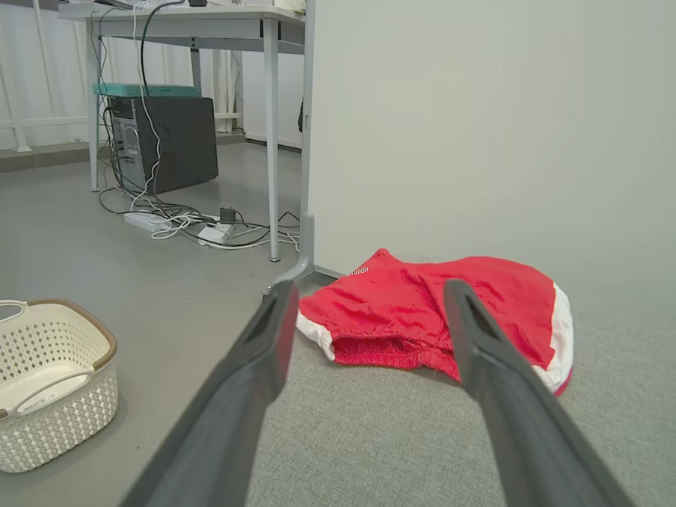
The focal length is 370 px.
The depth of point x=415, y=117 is 857 mm.
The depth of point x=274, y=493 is 227 mm.
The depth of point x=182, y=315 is 1074 mm.
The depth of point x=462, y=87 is 779 mm.
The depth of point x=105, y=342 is 718 mm.
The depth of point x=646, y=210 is 655 mm.
